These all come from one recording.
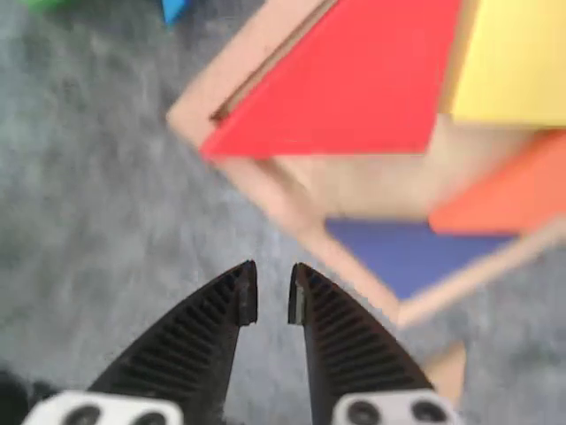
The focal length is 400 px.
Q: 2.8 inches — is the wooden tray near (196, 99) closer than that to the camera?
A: no
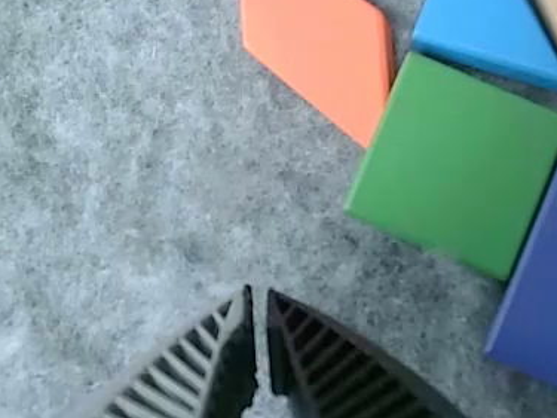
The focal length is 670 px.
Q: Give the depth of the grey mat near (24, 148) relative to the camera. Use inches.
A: The camera is 6.0 inches from the grey mat near (24, 148).
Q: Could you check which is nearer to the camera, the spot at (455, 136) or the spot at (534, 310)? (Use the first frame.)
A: The spot at (455, 136), by the look of it.
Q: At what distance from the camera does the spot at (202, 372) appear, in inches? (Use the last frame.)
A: About 4.1 inches from the camera.
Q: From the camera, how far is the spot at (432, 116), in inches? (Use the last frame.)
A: Estimated at 4.8 inches.
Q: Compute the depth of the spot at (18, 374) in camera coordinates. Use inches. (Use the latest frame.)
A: Around 5.9 inches.
